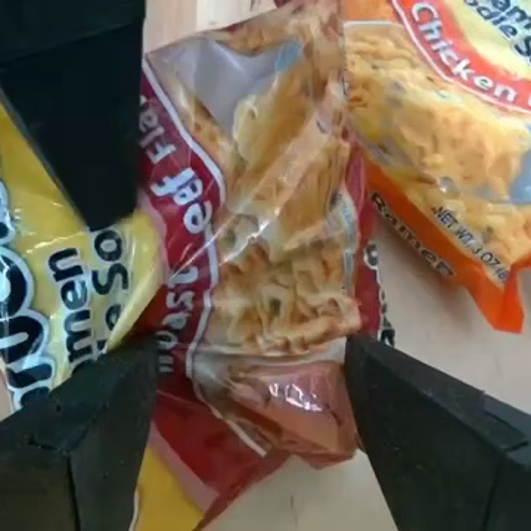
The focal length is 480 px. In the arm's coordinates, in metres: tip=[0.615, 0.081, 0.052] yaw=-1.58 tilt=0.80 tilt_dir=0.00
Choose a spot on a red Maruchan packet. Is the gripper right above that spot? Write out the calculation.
Red Maruchan packet: pixel (230, 272)
Going straight down, the gripper lands at: (251, 353)
Gap right in the image: about -0.004 m
Gap up in the image: about 0.011 m
Image right, in the arm's axes = (cos(yaw), sin(yaw)) = (cos(-1.58), sin(-1.58)) = (-0.009, -1.000)
Image up, in the arm's axes = (-sin(yaw), cos(yaw)) = (1.000, -0.009)
Move = gap right * image right + gap up * image up = -0.004 * (-0.009, -1.000) + 0.011 * (1.000, -0.009) = (0.011, 0.004) m
Goal = tip + move = (0.615, 0.081) + (0.011, 0.004) = (0.626, 0.085) m
Length of the move = sqrt(0.011^2 + 0.004^2) = 0.012 m
Lined up (within 0.02 m)? 0.012 < 0.02, so yes
